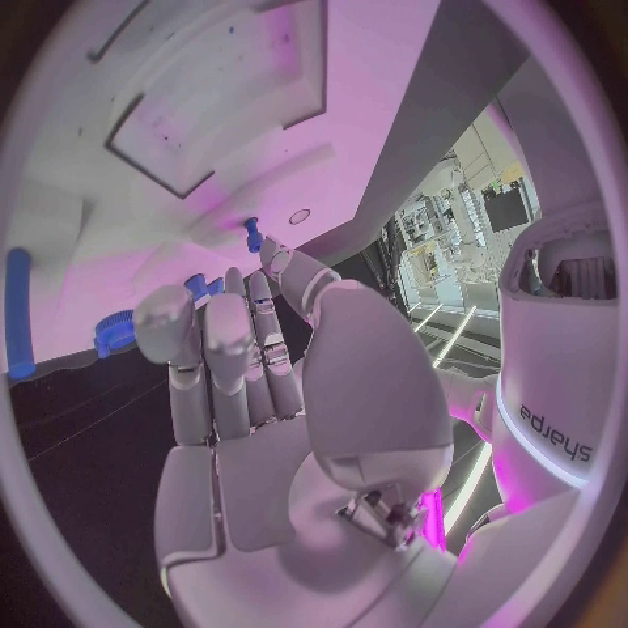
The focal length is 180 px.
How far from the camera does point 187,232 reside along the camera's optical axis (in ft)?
0.322

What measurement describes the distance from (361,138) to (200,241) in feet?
0.432

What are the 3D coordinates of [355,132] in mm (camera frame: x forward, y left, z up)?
(90, -31, 95)

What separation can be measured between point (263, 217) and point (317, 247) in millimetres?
195

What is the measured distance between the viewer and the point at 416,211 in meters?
2.925

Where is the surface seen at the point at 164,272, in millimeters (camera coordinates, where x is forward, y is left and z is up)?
(119, 122, 28)

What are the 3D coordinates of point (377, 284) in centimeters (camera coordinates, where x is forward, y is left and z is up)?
(69.1, -28.8, 9.6)

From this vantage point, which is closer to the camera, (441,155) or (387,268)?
(441,155)

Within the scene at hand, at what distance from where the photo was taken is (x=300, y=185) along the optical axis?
4.67 inches

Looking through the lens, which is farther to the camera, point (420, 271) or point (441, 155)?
point (420, 271)

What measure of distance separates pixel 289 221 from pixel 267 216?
0.034 m

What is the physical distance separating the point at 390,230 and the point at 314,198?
56.4 cm

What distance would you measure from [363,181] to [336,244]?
0.209m

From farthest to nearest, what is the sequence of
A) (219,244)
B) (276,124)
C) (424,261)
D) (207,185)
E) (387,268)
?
(424,261), (387,268), (219,244), (207,185), (276,124)

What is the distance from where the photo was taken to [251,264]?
225 millimetres

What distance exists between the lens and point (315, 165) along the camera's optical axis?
0.349 ft

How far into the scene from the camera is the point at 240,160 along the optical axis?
0.072 meters

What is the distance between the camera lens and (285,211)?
0.142 meters

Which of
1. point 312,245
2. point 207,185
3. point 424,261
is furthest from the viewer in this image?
point 424,261

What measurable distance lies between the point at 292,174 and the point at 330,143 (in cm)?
3.0

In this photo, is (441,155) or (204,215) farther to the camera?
(441,155)

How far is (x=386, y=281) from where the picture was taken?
68.0cm

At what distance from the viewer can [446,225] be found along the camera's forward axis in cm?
252.6
